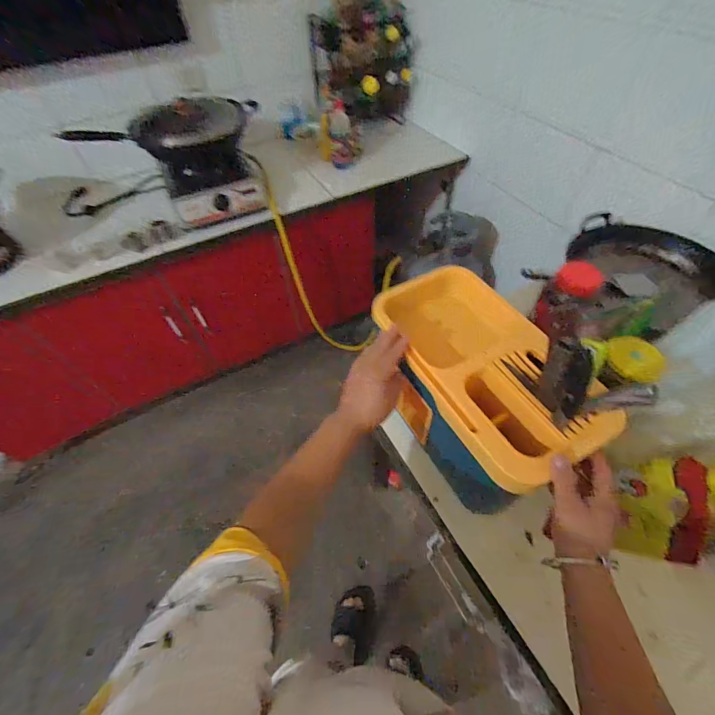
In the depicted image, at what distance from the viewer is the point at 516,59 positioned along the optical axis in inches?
44.54

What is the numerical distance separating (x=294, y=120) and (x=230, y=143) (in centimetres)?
50.1

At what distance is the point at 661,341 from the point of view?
1.990 ft

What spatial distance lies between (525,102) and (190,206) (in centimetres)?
114.4

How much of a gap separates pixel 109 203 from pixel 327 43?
100.1 centimetres

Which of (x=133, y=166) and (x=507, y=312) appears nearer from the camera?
(x=507, y=312)

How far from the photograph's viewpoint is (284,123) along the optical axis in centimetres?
151.7

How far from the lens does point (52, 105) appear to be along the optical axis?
3.643ft

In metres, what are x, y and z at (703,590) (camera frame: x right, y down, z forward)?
(0.480, 0.323, 0.489)

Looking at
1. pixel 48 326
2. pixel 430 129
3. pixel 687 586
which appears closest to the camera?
pixel 687 586

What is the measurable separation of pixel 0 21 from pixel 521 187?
163.6cm

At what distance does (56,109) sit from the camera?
1.11 meters

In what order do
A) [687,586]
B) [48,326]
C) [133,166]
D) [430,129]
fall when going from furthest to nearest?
[430,129], [133,166], [48,326], [687,586]

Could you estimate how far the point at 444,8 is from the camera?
3.919 ft

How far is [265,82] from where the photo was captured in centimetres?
139.8

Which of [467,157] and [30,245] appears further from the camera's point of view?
[467,157]

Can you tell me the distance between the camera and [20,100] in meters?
1.05

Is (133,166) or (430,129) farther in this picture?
(430,129)

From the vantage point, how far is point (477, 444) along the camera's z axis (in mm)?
434

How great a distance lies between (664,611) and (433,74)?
166.6cm

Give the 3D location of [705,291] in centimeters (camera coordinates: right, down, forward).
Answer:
(81.5, -15.5, 82.6)

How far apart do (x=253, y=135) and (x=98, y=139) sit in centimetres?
56.7

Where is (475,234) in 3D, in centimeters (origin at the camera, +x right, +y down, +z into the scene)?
(45.7, -47.4, 136.3)
